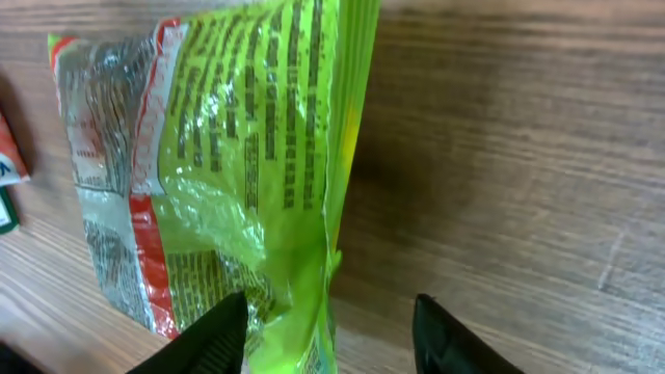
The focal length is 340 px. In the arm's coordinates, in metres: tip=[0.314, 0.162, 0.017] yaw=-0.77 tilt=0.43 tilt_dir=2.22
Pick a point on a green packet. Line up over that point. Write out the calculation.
Green packet: at (211, 105)
Going straight down, the gripper lands at: (328, 309)
Error right in the image: about -0.028 m
Error up in the image: about 0.055 m
Image right, in the arm's axes = (cos(yaw), sin(yaw)) = (cos(-0.77), sin(-0.77)) = (0.718, -0.696)
Image up, in the arm's axes = (-sin(yaw), cos(yaw)) = (0.696, 0.718)
Move = error right * image right + error up * image up = -0.028 * (0.718, -0.696) + 0.055 * (0.696, 0.718) = (0.018, 0.059) m
New position = tip + move = (0.314, 0.162) + (0.018, 0.059) = (0.332, 0.221) m
Length of the move = sqrt(0.018^2 + 0.059^2) = 0.062 m
Lined up already (within 0.02 m)? 0.062 >= 0.02, so no
